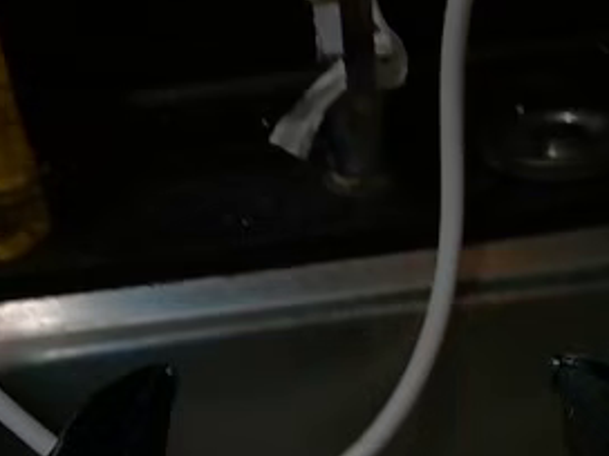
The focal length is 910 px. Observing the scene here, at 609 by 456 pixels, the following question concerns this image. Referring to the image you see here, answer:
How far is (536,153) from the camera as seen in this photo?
467 millimetres

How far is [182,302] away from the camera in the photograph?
1.441 feet

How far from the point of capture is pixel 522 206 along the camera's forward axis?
446 millimetres

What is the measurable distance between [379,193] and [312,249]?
0.049 metres

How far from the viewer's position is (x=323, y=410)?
0.450 metres

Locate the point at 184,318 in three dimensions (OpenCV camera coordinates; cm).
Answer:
(-5.8, 4.4, 43.8)

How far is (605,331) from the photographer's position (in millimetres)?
436

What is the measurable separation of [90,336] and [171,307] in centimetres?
4.1

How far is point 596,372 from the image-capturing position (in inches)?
3.94

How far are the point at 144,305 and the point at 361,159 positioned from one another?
0.128 metres

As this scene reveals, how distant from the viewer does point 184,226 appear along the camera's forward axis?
0.472 m

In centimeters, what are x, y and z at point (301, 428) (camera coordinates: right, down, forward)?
(-0.2, 10.1, 45.3)

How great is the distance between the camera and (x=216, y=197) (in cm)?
49.1

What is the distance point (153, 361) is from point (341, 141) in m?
0.139

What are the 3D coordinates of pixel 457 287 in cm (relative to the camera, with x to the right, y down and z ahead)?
(7.2, 2.8, 43.0)

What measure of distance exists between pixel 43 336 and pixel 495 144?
250mm

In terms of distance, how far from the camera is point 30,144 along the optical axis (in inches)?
18.04

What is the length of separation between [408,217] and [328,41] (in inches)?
3.70
